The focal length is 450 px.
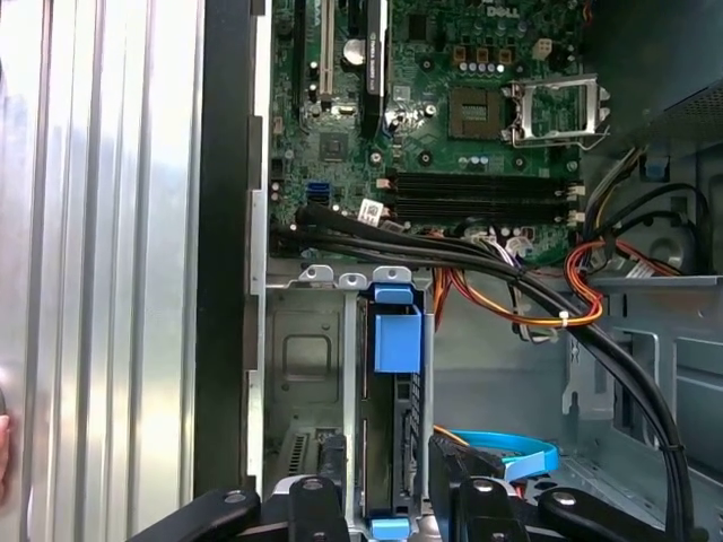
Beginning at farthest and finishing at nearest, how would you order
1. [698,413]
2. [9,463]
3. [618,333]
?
1. [9,463]
2. [618,333]
3. [698,413]

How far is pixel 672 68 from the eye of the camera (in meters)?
0.267

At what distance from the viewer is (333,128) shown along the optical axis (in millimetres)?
343

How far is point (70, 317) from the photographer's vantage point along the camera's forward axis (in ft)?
1.129

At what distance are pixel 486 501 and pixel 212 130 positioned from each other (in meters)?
0.165

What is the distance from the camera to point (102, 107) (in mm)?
349

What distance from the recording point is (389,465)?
0.677 ft

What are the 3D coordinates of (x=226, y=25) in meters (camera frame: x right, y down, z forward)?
(-0.056, -0.104, 0.184)

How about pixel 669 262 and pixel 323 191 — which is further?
pixel 669 262

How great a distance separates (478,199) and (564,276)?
9.1 cm

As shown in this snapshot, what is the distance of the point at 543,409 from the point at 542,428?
0.016 meters

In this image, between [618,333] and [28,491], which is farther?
[28,491]

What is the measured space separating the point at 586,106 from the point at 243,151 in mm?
274

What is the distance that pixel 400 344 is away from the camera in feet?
0.664

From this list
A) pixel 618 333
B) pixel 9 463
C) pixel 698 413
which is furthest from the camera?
pixel 9 463

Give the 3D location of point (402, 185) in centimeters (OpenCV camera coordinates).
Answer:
(3.1, -6.8, 33.9)

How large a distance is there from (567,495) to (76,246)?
1.217ft

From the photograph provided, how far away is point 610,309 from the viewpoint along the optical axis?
0.313 m

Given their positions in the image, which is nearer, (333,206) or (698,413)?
(698,413)

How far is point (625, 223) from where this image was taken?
0.364 m

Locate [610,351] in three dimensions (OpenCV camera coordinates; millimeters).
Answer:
(145, 44, 259)

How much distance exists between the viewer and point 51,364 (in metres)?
0.343
